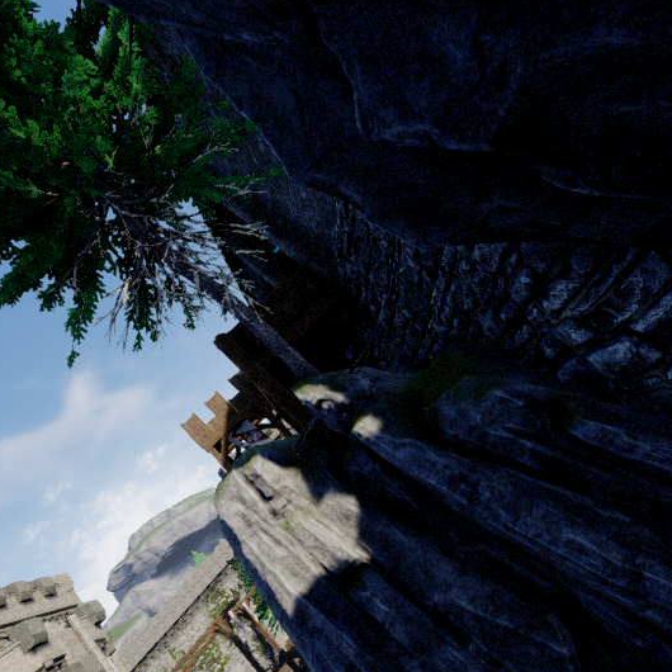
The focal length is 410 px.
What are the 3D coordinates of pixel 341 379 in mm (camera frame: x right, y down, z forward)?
(91, 575, 5304)

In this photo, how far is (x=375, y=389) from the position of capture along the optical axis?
5033 millimetres

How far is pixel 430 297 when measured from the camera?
20.7ft

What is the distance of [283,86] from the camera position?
2809 mm

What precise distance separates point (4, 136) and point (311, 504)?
20.6 ft

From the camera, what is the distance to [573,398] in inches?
140

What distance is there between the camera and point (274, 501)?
17.0 ft

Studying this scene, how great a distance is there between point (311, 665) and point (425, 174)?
14.6 feet

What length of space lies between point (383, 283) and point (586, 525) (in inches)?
204

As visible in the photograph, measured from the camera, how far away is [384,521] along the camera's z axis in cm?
454

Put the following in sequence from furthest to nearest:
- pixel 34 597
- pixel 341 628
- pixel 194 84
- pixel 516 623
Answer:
pixel 34 597
pixel 194 84
pixel 341 628
pixel 516 623

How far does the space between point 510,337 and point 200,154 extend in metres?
5.78

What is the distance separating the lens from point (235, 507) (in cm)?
520

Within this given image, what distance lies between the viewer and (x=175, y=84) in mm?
6312

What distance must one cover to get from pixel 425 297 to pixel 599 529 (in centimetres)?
405

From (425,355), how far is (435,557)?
4216 millimetres

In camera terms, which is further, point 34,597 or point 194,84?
point 34,597

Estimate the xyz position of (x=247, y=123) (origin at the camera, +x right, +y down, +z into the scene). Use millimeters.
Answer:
(-1415, -3463, 6739)

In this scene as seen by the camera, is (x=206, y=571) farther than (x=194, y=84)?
Yes

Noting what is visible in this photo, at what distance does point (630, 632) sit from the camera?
3.20 m

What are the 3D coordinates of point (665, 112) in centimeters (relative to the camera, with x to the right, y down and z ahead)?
(117, -79, 138)

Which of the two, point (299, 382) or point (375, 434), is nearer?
point (375, 434)

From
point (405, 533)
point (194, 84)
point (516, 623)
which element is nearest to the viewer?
point (516, 623)
